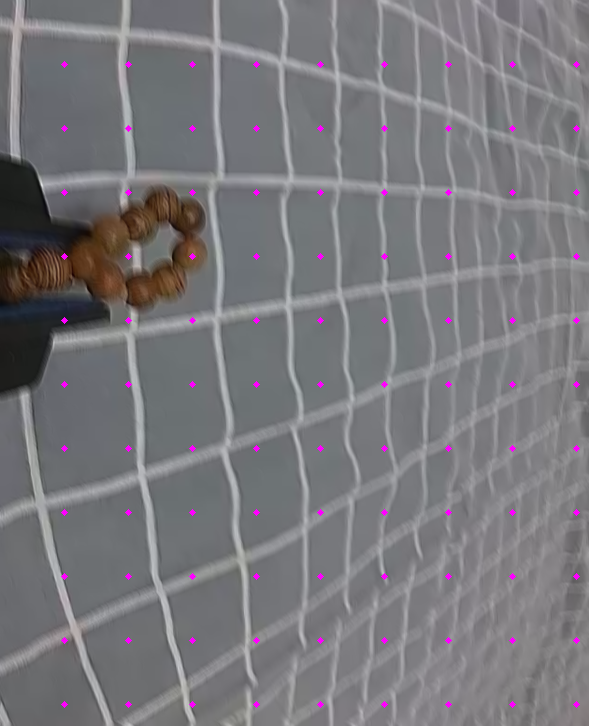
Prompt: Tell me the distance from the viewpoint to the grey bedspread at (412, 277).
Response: Approx. 297 mm

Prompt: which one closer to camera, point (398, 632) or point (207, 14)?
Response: Point (207, 14)

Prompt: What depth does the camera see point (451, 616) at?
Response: Approx. 415 mm

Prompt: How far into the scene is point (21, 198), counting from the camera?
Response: Approx. 83 mm

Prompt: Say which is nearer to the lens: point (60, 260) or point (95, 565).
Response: Point (60, 260)

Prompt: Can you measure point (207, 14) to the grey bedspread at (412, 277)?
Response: Approx. 171 mm

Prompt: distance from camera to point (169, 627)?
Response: Approx. 203 mm

